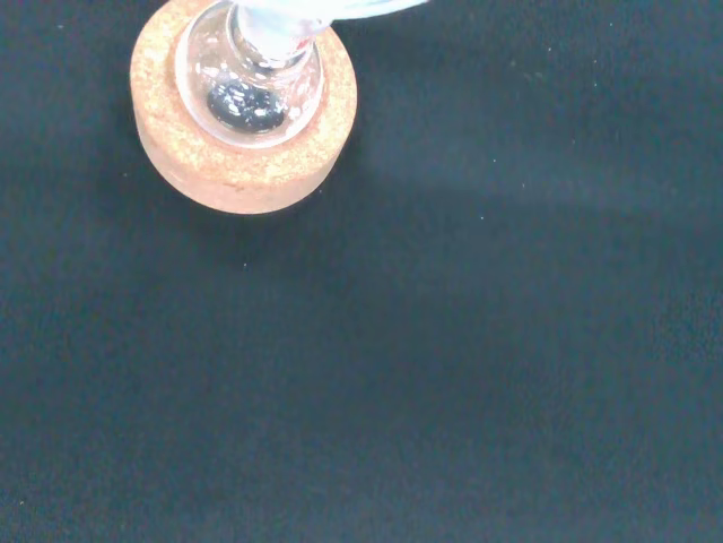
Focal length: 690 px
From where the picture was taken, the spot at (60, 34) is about 26 centimeters away.
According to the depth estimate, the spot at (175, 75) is 23 centimeters from the camera.
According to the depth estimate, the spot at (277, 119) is 24 centimeters from the camera.
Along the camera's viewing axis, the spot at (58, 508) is 22 centimeters out.
